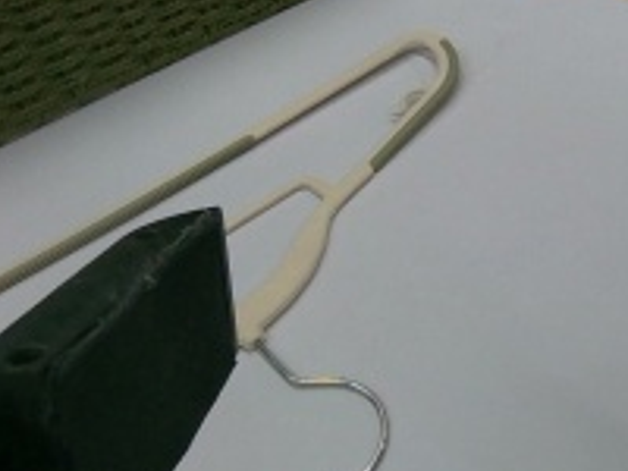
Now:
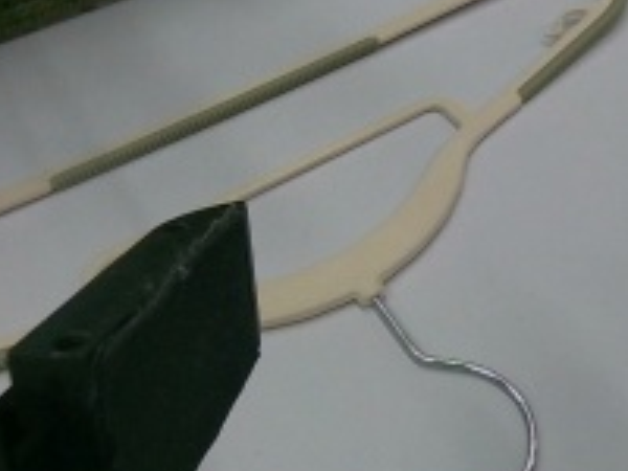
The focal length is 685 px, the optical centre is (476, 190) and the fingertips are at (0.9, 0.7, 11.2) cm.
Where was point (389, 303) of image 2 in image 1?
[269, 344]
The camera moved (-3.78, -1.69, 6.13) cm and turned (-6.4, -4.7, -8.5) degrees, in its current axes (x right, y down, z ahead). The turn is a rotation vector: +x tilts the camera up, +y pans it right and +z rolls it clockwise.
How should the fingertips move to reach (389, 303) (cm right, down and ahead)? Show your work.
Match in image 1: (269, 344)
Lens distortion: small
With the camera's turn undone = (269, 344) rotated by (6.4, 4.7, 8.5) degrees = (318, 236)
Parallax in x = 318 - 389 = -71 px
Pixels from centre = 318 - 476 = -158 px
Depth = (focal length × move right - pixels from centre × move ahead) / parallax = (685 × (-3.78) - (-158) × 6.13) / (-71) = (-2589.3 - (-968.54)) / (-71) = -1620.76 / (-71) = 22.8 cm
Right of the camera = (x - centre x) × depth / focal length = (389 - 476) × 22.8 / 685 = -2.9 cm
Down from the camera = (y - centre y) × depth / focal length = (303 - 190) × 22.8 / 685 = 3.8 cm
Offset = (right, down, depth) - fingertips = (-2.9, 3.8, 22.8) - (0.9, 0.7, 11.2) = (-3.8, 3.1, 11.6) cm
Is that point where the fingertips would close? no
